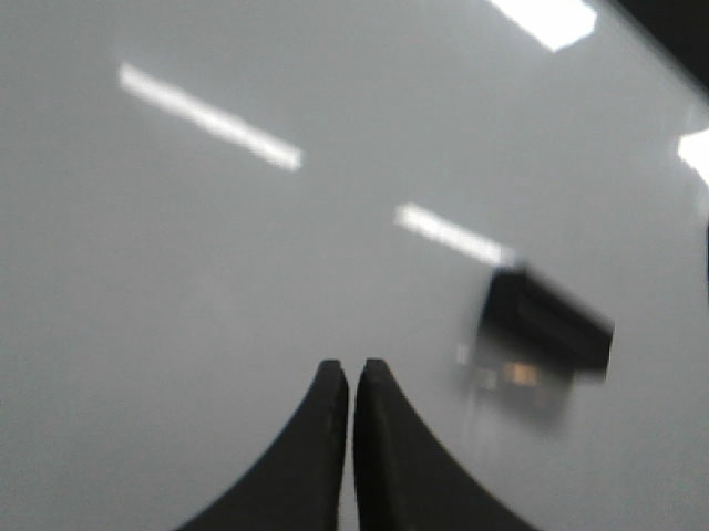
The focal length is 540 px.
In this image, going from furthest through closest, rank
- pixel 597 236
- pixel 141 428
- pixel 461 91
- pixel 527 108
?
pixel 597 236, pixel 527 108, pixel 461 91, pixel 141 428

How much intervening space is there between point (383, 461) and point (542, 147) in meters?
0.449

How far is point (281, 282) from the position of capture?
30.9 centimetres

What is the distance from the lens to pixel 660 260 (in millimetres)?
567

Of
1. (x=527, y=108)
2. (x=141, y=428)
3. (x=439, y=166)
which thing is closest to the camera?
(x=141, y=428)

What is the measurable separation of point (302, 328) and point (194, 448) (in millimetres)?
84

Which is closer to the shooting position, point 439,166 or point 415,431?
point 415,431

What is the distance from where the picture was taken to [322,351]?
0.321 meters

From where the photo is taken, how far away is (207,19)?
314 mm

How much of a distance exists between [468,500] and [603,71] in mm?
584

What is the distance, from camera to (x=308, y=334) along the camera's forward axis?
31.6 cm

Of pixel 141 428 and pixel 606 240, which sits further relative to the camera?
pixel 606 240

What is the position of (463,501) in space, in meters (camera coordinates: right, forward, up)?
(0.013, 0.067, -0.031)

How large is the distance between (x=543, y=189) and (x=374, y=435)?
1.390 feet

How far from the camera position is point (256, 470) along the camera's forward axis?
0.073 metres

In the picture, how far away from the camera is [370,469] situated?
8.5cm

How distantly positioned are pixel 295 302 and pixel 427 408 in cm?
12.0

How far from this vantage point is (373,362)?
0.354ft

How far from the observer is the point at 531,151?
46.9 centimetres

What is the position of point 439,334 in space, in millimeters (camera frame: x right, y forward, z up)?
(57, 368, -61)

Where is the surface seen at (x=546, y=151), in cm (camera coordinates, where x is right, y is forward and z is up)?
(16.8, 48.2, 8.1)

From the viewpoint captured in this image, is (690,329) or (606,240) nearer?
(606,240)

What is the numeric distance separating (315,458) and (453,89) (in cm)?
38.8
